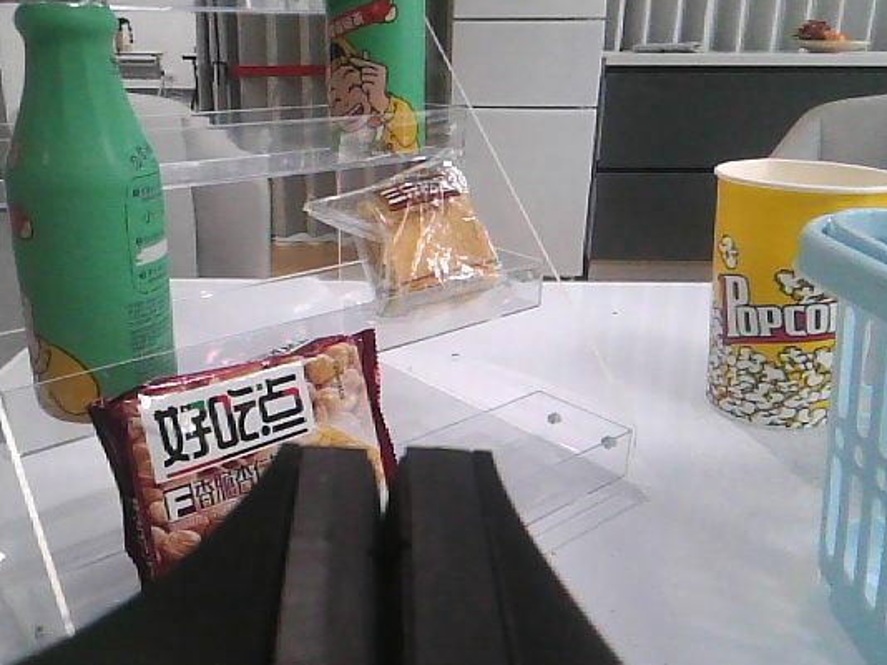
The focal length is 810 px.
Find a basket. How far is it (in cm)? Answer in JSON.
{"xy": [859, 253], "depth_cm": 32.8}
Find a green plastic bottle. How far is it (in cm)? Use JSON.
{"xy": [83, 192], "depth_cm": 34.4}
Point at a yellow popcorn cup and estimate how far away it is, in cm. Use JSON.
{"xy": [771, 316], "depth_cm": 56.2}
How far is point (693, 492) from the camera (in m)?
0.511
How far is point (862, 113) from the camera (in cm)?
158.9
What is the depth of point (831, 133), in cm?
161.0
